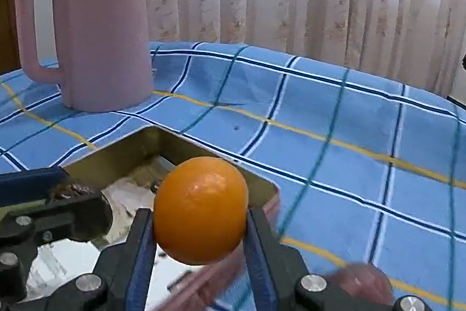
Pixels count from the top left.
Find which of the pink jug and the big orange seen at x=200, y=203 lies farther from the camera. pink jug
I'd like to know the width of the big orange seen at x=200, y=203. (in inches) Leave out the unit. 1.2
